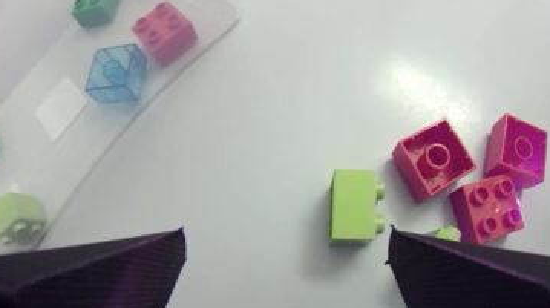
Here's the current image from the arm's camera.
Input: What is the real-world size of the lime brick at its longest? Tell me briefly.
Output: It's 3.3 cm long.
Input: From this photo, how wide is the lime brick? Tell me briefly.
Output: roughly 2.1 cm
Input: How far from the camera would you say the lime brick is? Tell me briefly.
Output: Looks like 14.8 cm.
